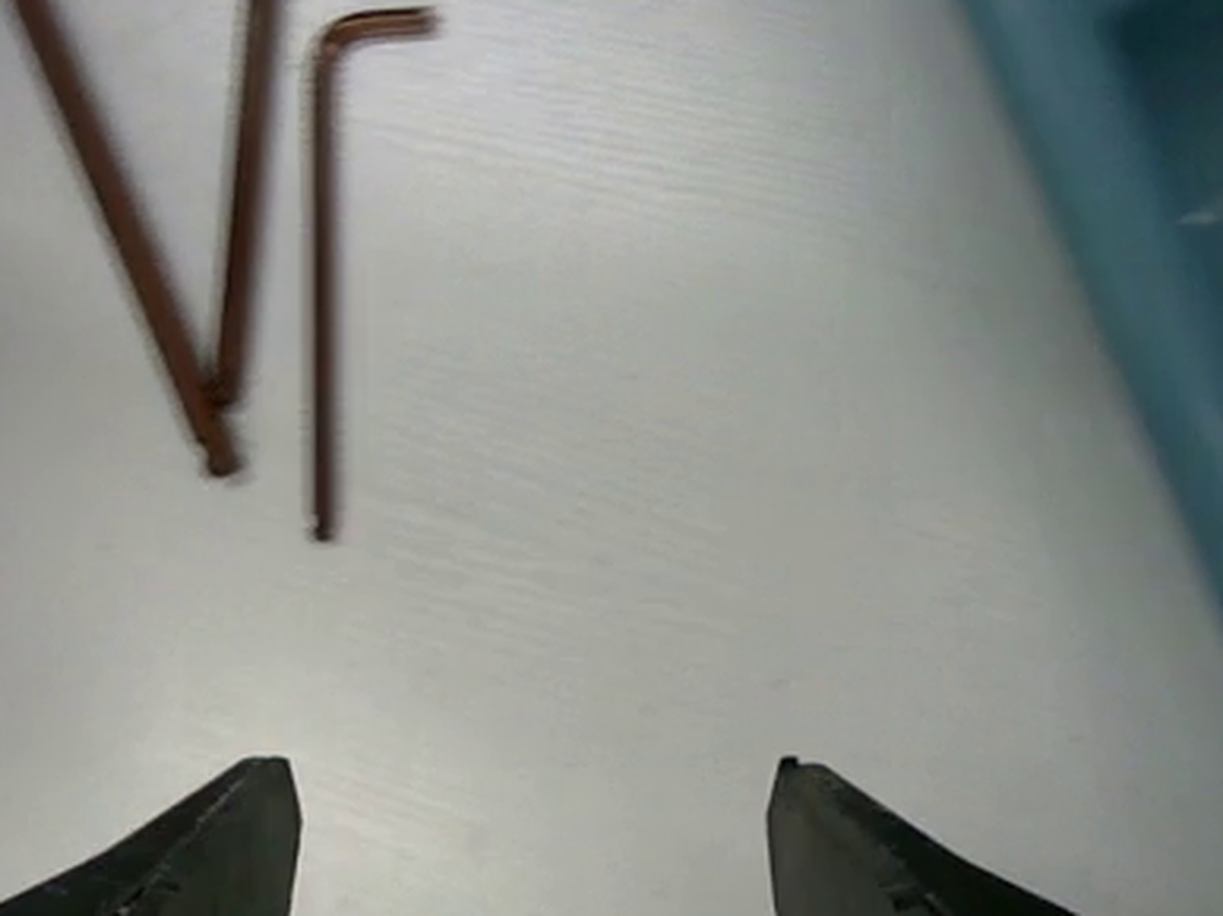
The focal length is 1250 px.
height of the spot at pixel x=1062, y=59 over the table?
92 mm
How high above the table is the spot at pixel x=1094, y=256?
89 mm
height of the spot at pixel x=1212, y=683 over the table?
0 mm
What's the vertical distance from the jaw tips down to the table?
193 mm
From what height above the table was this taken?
334 mm
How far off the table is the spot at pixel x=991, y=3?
90 mm
